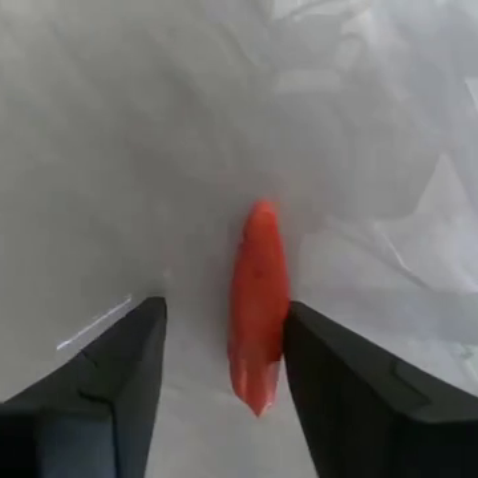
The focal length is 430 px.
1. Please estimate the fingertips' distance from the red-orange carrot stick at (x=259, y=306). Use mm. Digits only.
15
